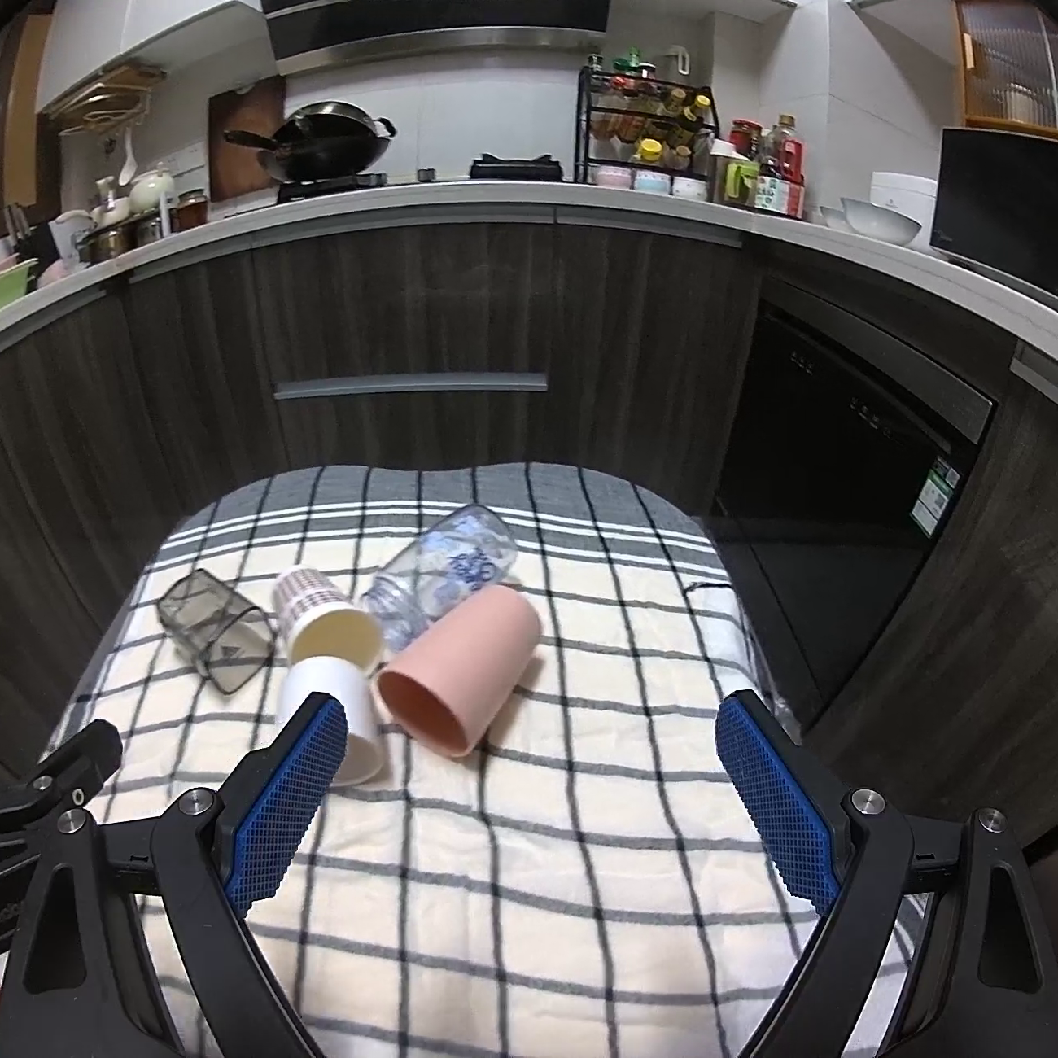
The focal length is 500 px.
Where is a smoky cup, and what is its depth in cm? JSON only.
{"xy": [215, 631], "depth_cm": 36.3}
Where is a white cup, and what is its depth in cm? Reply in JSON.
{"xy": [334, 677], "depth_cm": 27.6}
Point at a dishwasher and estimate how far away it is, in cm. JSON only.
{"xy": [850, 456], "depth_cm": 57.6}
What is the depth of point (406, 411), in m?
0.988
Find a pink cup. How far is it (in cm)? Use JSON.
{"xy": [459, 672], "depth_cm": 28.0}
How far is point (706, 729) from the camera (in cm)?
32.4
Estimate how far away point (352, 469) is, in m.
0.568
